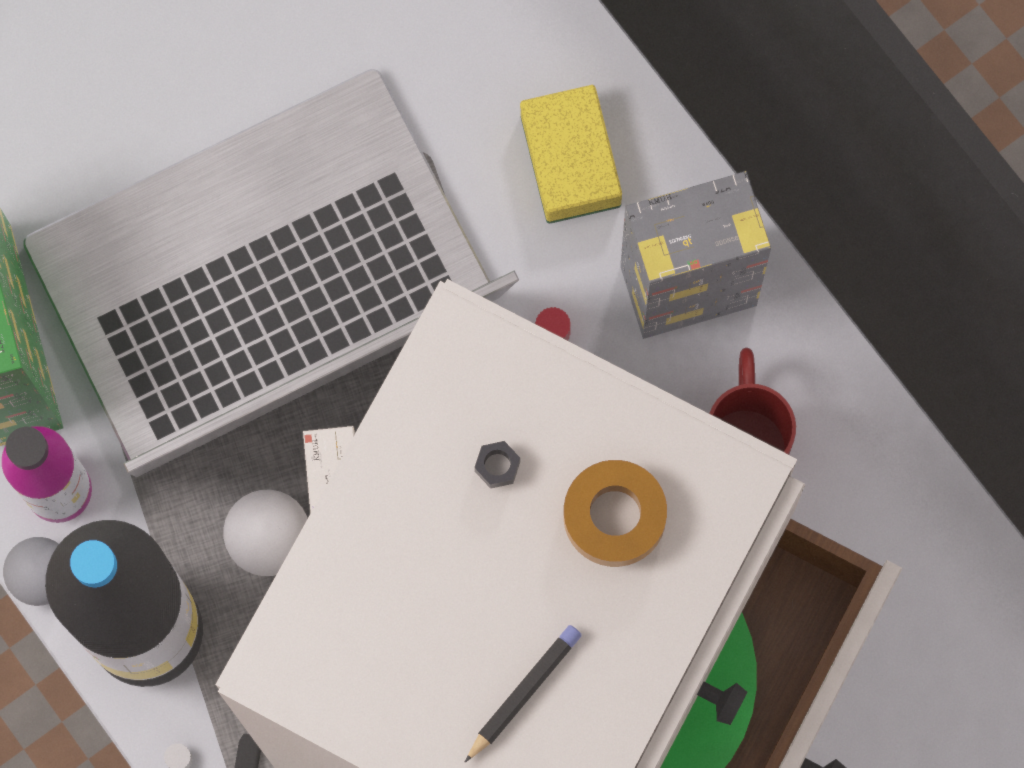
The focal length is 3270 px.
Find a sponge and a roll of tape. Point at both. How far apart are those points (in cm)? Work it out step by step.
Sponge: at (571, 154), depth ~ 258.5 cm
Roll of tape: at (627, 484), depth ~ 204.7 cm
Offset across the image ~ 24.6 cm
Depth offset = 258.5 - 204.7 = 53.8 cm
Distance = sqrt(offset across the image**2 + depth offset**2) = sqrt(24.6**2 + 53.8**2) = 59.2 cm
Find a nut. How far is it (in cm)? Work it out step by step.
Location: (491, 451)
Opposite edges: (474, 469), (519, 459)
Apparent size = sqrt((519 - 474)**2 + (469 - 459)**2) = 46 px
Real size ~ 2.9 cm
Distance from the camera = focal length * real size / apparent size = 3270 * 2.9 / 46 = 206.2 cm
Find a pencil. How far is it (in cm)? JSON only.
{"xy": [525, 690], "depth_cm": 202.7}
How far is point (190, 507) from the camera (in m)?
2.56
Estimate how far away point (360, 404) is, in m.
2.58
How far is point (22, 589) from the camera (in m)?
2.50
